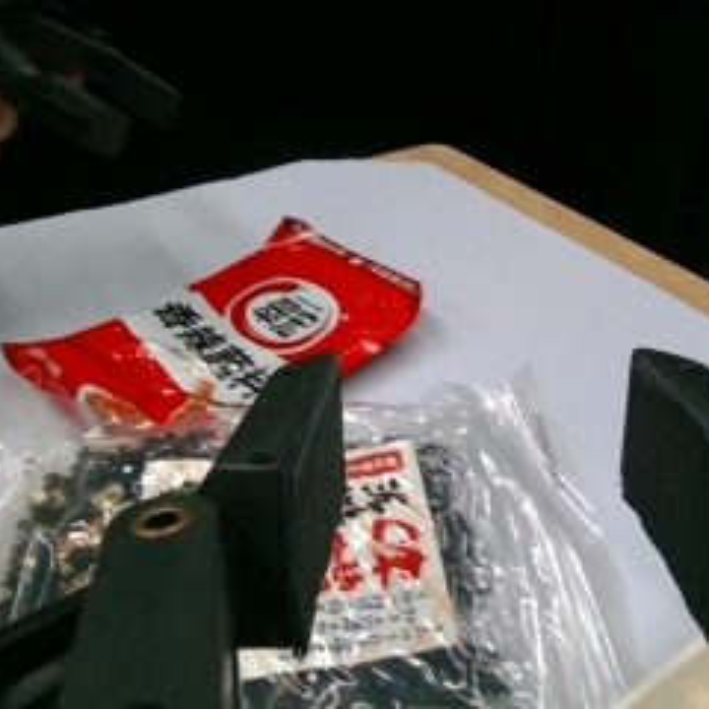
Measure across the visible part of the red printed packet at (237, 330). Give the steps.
Physical span ≈ 20.1 cm
Edges: (82, 399), (385, 266)
Span in the image = √((385 - 82)² + (399 - 266)²) = 331 px
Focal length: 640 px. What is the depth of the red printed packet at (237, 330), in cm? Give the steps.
Distance = focal length × physical span / span in the image = 640 × 20.1 / 331 = 38.9 cm
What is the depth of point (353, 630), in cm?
24.1
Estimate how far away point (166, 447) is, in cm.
29.3
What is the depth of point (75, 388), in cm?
33.7
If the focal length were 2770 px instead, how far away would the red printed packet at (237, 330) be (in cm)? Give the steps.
Distance = focal length × physical span / span in the image = 2770 × 20.1 / 331 = 168.2 cm
